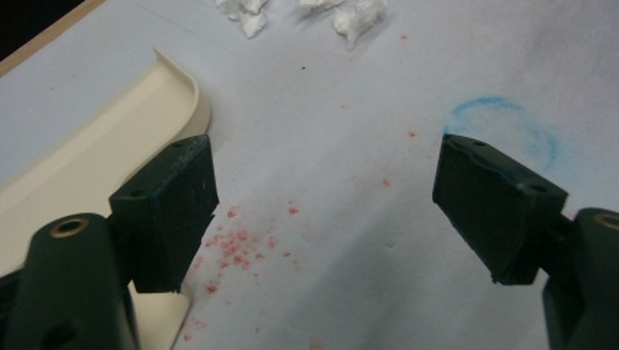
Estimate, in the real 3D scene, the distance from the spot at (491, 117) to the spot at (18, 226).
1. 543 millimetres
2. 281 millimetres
2
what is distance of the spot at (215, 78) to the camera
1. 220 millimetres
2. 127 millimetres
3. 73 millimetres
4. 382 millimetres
1
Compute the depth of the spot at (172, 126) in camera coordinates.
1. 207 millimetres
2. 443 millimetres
1
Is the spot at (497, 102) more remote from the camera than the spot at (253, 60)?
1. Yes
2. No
2
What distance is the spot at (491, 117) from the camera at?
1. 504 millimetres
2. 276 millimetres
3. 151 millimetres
3
